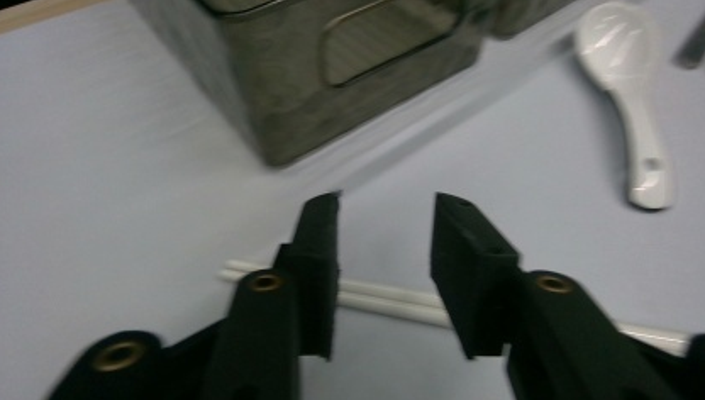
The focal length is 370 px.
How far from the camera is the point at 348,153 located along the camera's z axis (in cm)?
19.2

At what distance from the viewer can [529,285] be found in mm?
68

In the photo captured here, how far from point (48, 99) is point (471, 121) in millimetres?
253

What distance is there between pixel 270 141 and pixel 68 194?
0.356 feet

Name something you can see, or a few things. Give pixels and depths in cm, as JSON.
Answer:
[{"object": "chopsticks", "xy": [394, 304], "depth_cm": 14.8}]

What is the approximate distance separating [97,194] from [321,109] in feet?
0.395

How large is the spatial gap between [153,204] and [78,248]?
36 millimetres

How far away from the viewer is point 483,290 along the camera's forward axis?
0.249 feet

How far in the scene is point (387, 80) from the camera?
0.606 ft

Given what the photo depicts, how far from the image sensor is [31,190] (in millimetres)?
186

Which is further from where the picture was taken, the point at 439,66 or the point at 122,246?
the point at 439,66

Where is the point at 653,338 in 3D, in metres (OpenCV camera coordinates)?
(0.113, 0.052, 0.136)

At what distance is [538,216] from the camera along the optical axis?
0.167 meters

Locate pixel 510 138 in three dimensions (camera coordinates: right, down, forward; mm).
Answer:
(84, -33, 194)

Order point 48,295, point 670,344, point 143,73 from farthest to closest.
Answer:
1. point 143,73
2. point 48,295
3. point 670,344

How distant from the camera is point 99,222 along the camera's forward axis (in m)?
0.174

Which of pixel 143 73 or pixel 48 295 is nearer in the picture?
pixel 48 295

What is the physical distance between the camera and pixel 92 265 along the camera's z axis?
162 mm
